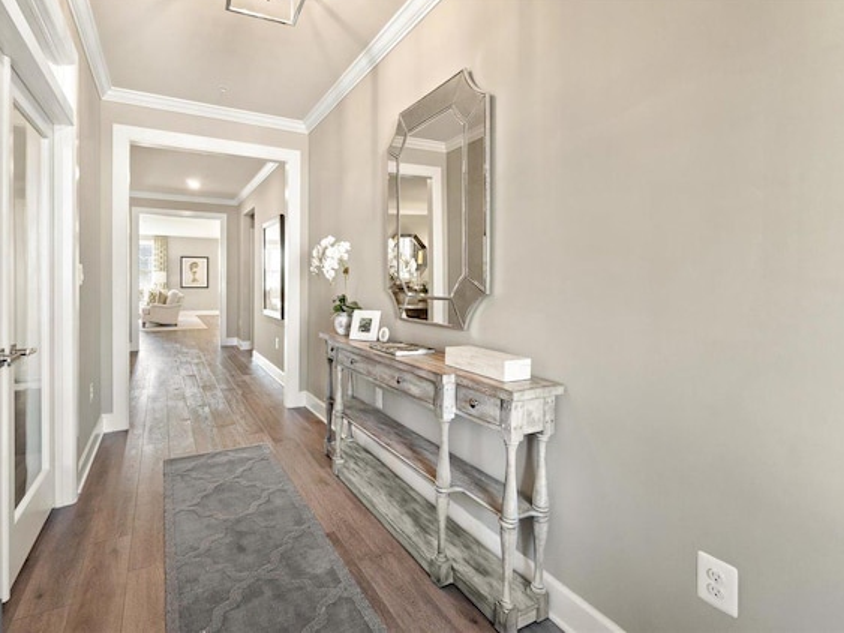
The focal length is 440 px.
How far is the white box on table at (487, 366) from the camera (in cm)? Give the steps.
Opposite edges: (444, 353), (531, 372)
Actual size ≈ 33.5 cm
Size in the image = √((531 − 444)² + (372 − 353)²) = 89 px
Distance from the camera = focal length × actual size ÷ size in the image = 440 × 33.5 ÷ 89 = 165.6 cm
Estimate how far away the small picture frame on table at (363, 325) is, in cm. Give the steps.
Opposite edges: (350, 325), (380, 325)
Actual size ≈ 19.0 cm
Size in the image = 380 − 350 = 30 px
Distance from the camera = focal length × actual size ÷ size in the image = 440 × 19.0 ÷ 30 = 278.7 cm
